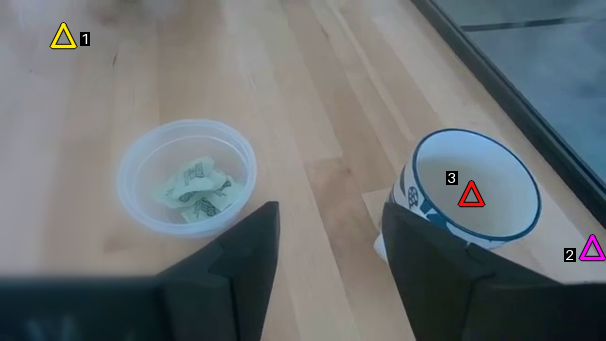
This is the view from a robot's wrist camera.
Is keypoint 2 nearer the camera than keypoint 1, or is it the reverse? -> keypoint 2
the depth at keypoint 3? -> 0.238 metres
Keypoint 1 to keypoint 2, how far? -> 0.661 metres
